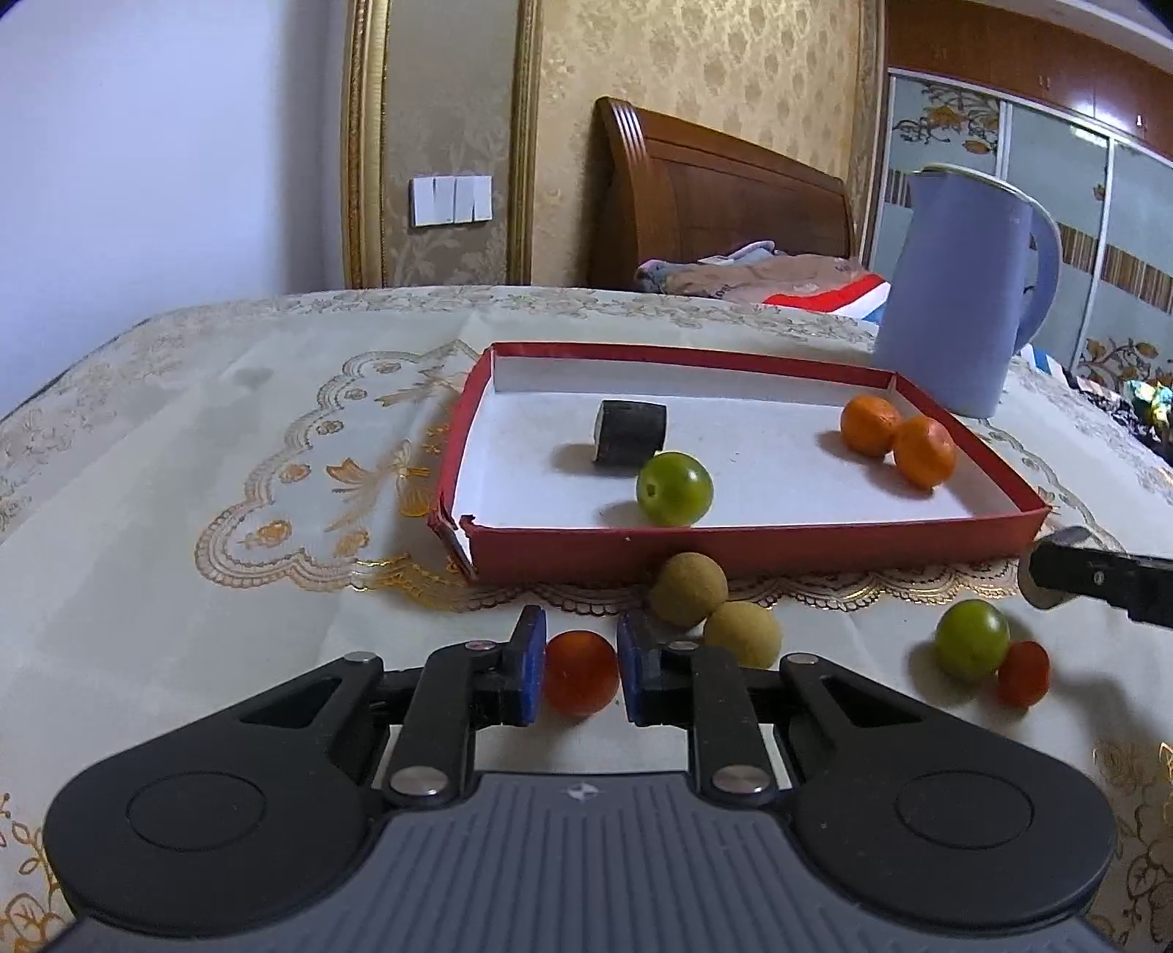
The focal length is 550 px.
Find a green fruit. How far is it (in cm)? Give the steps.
Position in the image: (674, 487)
Edge pixels: (636, 488), (712, 488)
Size in pixels = 712 - 636 = 76 px
Physical size: about 3.4 cm
Depth = focal length * physical size / size in pixels = 550 * 3.4 / 76 = 24.6 cm
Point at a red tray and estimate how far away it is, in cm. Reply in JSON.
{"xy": [523, 507], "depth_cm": 25.5}
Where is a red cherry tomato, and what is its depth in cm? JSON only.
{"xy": [580, 683], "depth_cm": 14.3}
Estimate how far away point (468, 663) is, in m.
0.094
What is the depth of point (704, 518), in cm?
25.8
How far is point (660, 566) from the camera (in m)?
0.206
